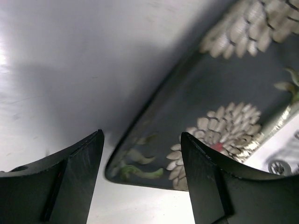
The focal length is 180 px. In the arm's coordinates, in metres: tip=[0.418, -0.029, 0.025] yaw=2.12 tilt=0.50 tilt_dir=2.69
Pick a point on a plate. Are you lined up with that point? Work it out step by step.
Plate: pixel (224, 93)
Going straight down, the gripper lands at: (141, 134)
Gap right in the picture ≈ 0.087 m
Gap up in the picture ≈ 0.017 m
Picture right, in the arm's axes = (cos(yaw), sin(yaw)) = (cos(2.12), sin(2.12)) = (-0.522, 0.853)
Picture up, in the arm's axes = (-sin(yaw), cos(yaw)) = (-0.853, -0.522)
Move = gap right × picture right + gap up × picture up = 0.087 × (-0.522, 0.853) + 0.017 × (-0.853, -0.522) = (-0.060, 0.065) m
New position = tip + move = (0.418, -0.029) + (-0.060, 0.065) = (0.358, 0.036) m
Distance to move = √((-0.060)² + 0.065²) = 0.088 m
Lined up (within 0.02 m)? 0.088 ≥ 0.02, so no
